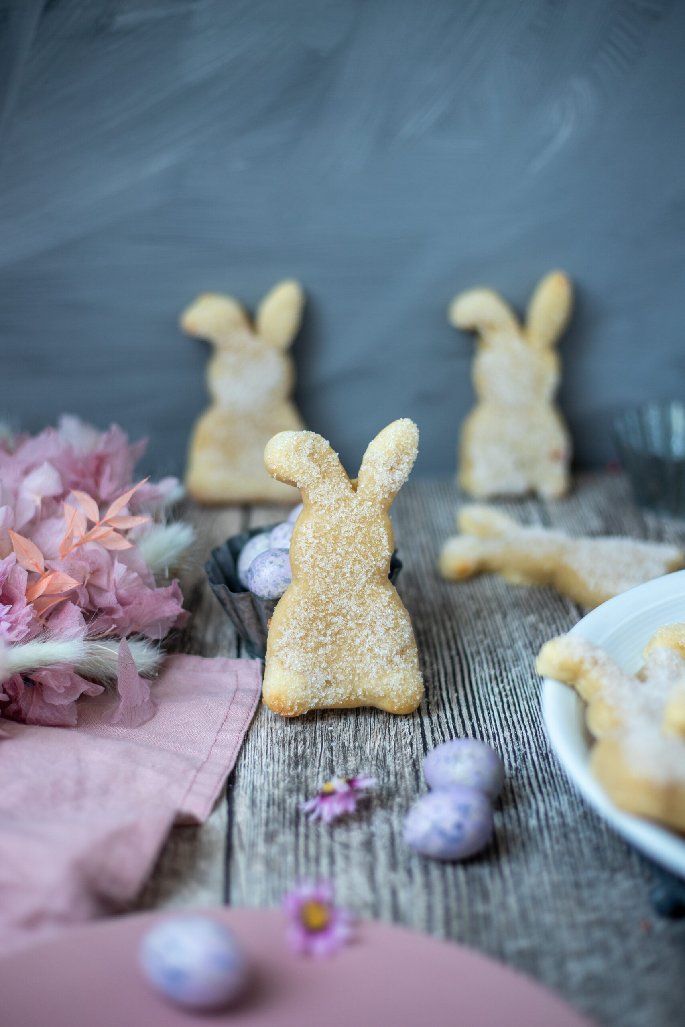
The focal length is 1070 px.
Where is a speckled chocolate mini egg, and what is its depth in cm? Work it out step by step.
Location: (193, 963)
Edges: (143, 938), (243, 986)
Span in pixels = sqrt((243 - 143)^2 + (986 - 938)^2) = 111 px
Physical span: about 2.6 cm
Distance from the camera = focal length * physical span / span in pixels = 1070 * 2.6 / 111 = 25.1 cm
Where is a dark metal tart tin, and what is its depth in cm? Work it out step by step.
Location: (245, 600)
Edges: (213, 589), (393, 583)
Span in pixels = sqrt((393 - 213)^2 + (589 - 583)^2) = 180 px
Physical span: about 6.4 cm
Distance from the camera = focal length * physical span / span in pixels = 1070 * 6.4 / 180 = 38.0 cm
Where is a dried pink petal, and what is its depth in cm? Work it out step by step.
Location: (131, 692)
Edges: (124, 639), (133, 726)
Span in pixels = sqrt((133 - 124)^2 + (726 - 639)^2) = 87 px
Physical span: about 2.8 cm
Distance from the camera = focal length * physical span / span in pixels = 1070 * 2.8 / 87 = 34.4 cm
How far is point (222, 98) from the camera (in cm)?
46.5
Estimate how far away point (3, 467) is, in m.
0.391
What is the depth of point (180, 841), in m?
0.305
